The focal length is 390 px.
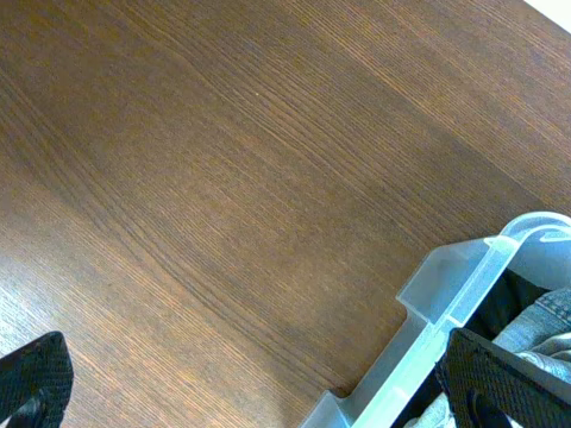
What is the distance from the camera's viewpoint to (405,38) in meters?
0.375

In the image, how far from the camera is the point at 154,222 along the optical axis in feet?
1.149

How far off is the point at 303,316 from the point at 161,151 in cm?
20.2

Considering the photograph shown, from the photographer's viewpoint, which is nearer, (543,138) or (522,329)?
(522,329)

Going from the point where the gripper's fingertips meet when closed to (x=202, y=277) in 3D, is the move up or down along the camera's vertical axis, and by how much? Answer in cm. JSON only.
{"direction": "down", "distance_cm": 2.4}

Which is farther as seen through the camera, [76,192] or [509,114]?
[509,114]

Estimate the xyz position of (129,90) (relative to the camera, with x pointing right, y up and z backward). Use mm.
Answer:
(-149, 117, -358)

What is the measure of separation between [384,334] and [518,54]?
0.294m

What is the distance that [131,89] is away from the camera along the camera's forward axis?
1.174 ft

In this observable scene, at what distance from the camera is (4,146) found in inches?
13.66

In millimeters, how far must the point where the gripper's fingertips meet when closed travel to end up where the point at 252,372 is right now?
275

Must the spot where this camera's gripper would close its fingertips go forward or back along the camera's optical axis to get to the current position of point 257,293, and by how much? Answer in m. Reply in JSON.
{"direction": "forward", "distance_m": 0.256}

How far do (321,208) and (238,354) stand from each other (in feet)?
0.502

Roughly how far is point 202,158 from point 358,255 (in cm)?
16.9

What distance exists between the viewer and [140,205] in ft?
1.150

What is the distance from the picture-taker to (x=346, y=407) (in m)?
0.339

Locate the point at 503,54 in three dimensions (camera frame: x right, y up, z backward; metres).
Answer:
(0.207, 0.153, -0.379)

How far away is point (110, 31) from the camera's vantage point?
1.184 ft

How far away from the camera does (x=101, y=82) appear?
0.357 meters

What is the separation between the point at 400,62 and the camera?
37.4 cm

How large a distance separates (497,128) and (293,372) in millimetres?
296

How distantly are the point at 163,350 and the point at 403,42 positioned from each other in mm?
366

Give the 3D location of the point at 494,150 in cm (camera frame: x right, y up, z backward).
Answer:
(19.5, 6.0, -37.2)

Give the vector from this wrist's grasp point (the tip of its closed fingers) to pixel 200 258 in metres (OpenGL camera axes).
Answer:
(-0.071, -0.007, -0.255)
